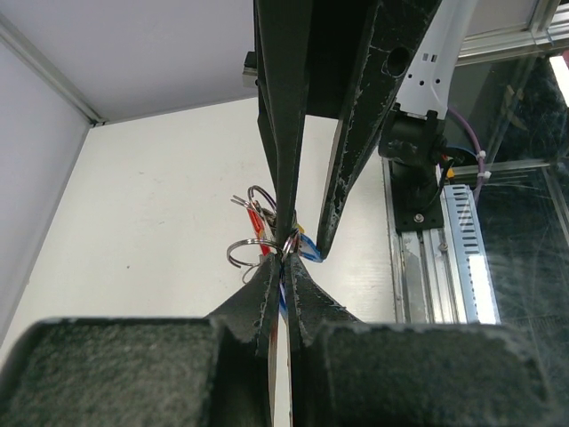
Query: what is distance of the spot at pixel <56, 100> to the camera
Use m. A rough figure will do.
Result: It's 0.83 metres away.
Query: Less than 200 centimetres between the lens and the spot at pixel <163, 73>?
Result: Yes.
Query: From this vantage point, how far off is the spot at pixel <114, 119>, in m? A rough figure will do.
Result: Around 0.93 metres.
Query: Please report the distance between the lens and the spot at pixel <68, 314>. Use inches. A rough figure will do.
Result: Somewhere near 25 inches.
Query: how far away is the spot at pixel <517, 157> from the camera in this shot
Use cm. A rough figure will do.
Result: About 54 centimetres from the camera.
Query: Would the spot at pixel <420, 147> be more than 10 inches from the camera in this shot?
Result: Yes.
